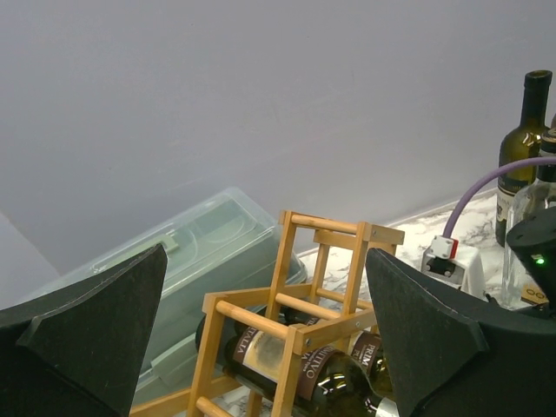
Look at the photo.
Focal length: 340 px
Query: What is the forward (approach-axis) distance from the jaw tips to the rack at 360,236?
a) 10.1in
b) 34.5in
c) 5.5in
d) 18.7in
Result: c
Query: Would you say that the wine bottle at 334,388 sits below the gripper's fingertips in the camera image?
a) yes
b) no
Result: a
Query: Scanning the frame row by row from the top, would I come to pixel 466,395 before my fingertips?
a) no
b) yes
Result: a
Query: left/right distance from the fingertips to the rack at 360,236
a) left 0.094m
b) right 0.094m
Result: b
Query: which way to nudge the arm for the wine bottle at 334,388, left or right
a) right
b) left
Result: a
